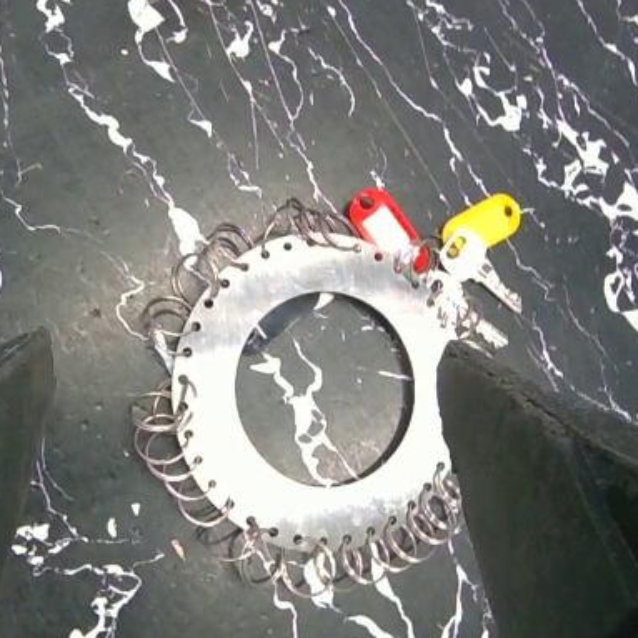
### Where, right or left, would the yellow key @ x=492, y=219 be in a left-right mirrored copy of the picture?
Left

### From the viewpoint of someone standing in front of the camera but facing toward the lens, on which side, left or right, does the yellow key @ x=492, y=219 sit relative to the red key @ x=377, y=215?
Left

